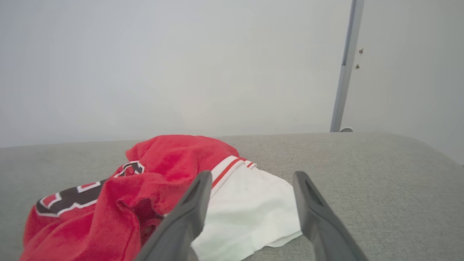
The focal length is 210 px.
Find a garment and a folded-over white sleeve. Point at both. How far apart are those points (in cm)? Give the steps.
Garment: pixel (92, 223), depth: about 13.0 cm
Folded-over white sleeve: pixel (252, 221), depth: about 18.8 cm
Difference in the image plane: about 10.5 cm
Depth difference = 18.8 - 13.0 = 5.8 cm
Distance = sqrt(difference in the image plane^2 + depth difference^2) = sqrt(10.5^2 + 5.8^2) = 12.0 cm
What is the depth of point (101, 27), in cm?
42.9
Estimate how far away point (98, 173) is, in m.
0.291
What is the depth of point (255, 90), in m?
0.508
